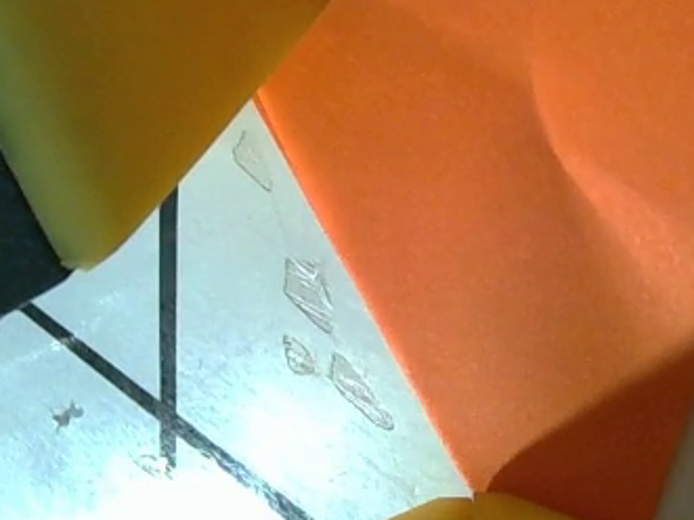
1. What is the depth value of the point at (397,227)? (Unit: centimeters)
8.9 centimetres
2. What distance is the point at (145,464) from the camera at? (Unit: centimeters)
14.6 centimetres
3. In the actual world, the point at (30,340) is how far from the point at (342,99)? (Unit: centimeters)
9.9 centimetres
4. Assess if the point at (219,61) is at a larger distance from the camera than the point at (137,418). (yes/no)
no
